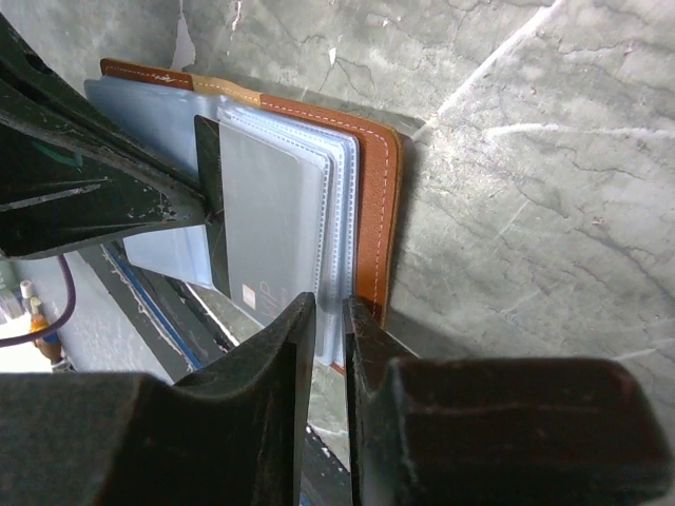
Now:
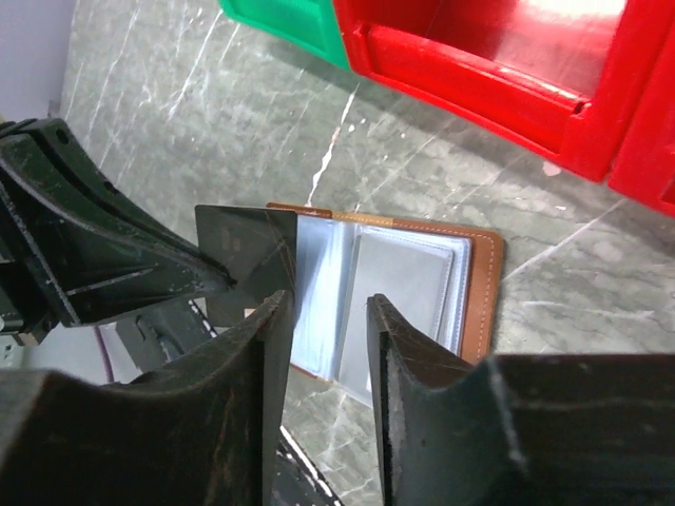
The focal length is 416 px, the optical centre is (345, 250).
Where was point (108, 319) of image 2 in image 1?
moved
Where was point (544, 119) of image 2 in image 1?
out of view
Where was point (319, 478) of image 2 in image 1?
hidden
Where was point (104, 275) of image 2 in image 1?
moved
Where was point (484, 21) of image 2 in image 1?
out of view
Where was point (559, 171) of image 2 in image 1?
out of view
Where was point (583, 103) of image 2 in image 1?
out of view
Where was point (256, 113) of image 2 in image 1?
out of view
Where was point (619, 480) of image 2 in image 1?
on the gripper
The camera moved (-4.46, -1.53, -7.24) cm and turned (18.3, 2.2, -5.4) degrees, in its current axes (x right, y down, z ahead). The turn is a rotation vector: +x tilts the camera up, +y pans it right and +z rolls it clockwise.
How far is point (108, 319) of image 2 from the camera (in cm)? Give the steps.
Same point in image 1: it moved, so can't triangulate
Depth ~ 22.4 cm
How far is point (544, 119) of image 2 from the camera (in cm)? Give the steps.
Same point in image 1: out of view, so can't triangulate
Depth ~ 13.3 cm
